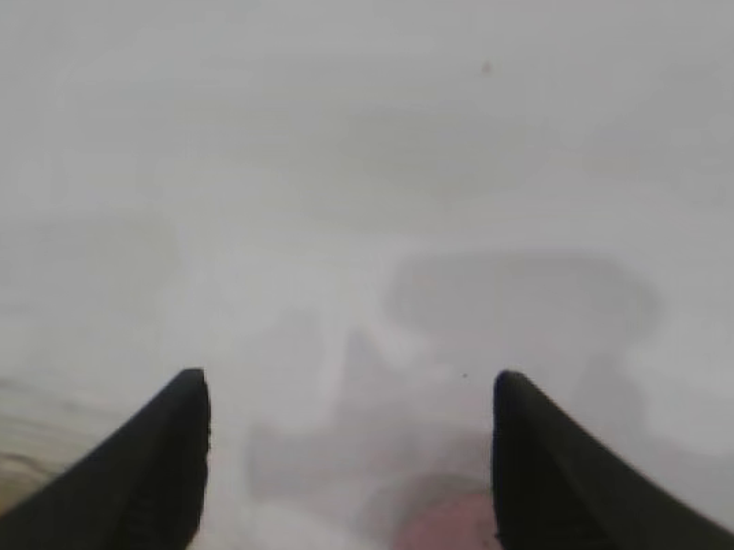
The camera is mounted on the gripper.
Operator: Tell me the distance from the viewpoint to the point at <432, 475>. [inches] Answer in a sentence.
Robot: The distance between the lens and the point at <432, 475> is 10 in.
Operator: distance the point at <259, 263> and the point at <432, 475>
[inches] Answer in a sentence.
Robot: The estimated distance from the point at <432, 475> to the point at <259, 263> is 4 in.
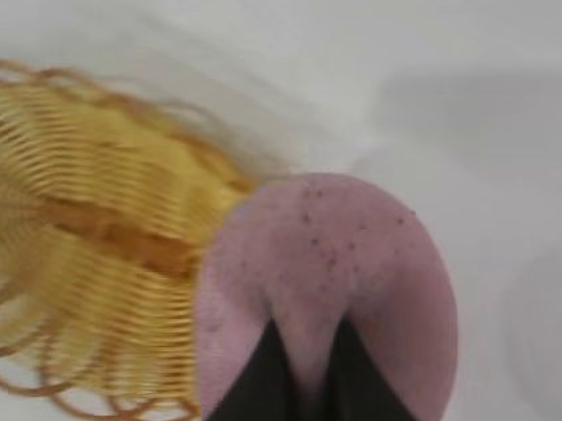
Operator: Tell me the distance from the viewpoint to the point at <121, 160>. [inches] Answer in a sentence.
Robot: The distance between the lens and the point at <121, 160> is 12 in.
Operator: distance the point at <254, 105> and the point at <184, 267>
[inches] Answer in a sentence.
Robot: The estimated distance from the point at <184, 267> to the point at <254, 105> is 3 in.
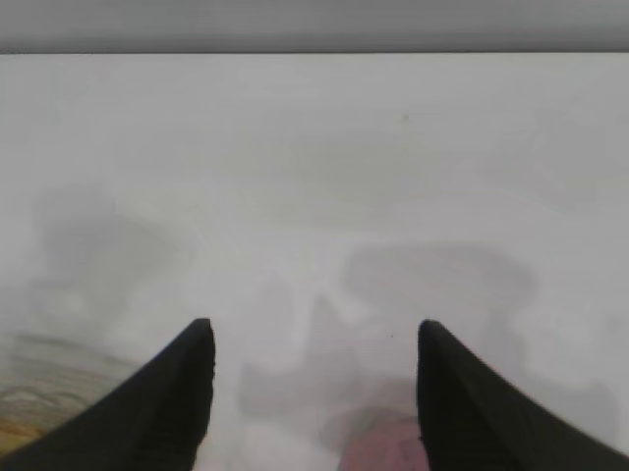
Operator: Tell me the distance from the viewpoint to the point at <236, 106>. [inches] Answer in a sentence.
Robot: The distance between the lens and the point at <236, 106> is 13 in.
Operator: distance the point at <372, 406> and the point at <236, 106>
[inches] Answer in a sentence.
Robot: The estimated distance from the point at <236, 106> to the point at <372, 406> is 8 in.
